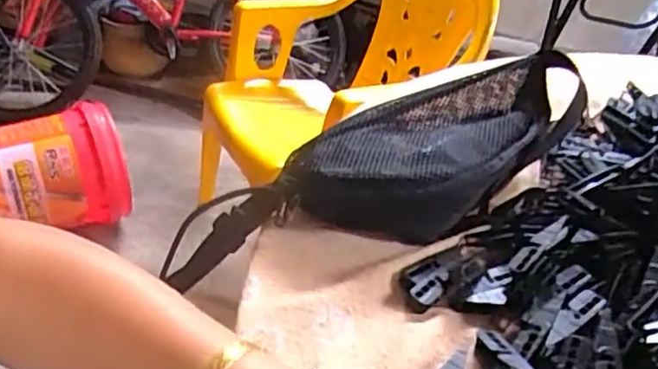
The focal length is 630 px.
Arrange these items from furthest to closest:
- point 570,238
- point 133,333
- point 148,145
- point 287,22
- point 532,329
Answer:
point 148,145 → point 287,22 → point 570,238 → point 532,329 → point 133,333

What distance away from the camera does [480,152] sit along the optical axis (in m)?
0.509

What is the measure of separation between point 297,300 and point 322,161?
0.118m

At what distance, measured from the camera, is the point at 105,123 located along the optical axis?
144.5cm

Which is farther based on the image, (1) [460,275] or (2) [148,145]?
(2) [148,145]

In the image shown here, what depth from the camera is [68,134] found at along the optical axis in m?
1.371

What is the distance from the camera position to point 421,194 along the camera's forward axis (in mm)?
475

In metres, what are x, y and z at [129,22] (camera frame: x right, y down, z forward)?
(-0.616, -0.499, 1.937)

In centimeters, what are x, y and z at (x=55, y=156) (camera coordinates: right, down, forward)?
(-58.8, -6.1, 135.2)

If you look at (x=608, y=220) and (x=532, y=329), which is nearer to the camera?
(x=532, y=329)

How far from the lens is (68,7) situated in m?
1.790

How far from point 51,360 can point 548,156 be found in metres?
0.472

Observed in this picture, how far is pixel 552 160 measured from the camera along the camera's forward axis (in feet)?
2.012

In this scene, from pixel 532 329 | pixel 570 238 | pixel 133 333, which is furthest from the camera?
pixel 570 238

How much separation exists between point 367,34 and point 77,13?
0.967 m

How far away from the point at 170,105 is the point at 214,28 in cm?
29.2

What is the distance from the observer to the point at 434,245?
48.3 centimetres

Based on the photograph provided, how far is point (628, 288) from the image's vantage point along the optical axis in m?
0.432

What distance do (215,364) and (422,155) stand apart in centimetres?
26.6

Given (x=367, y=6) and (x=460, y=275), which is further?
(x=367, y=6)

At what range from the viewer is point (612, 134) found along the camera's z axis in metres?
0.638

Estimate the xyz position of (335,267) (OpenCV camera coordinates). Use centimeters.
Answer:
(0.5, 6.1, 46.6)

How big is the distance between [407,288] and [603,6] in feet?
6.627
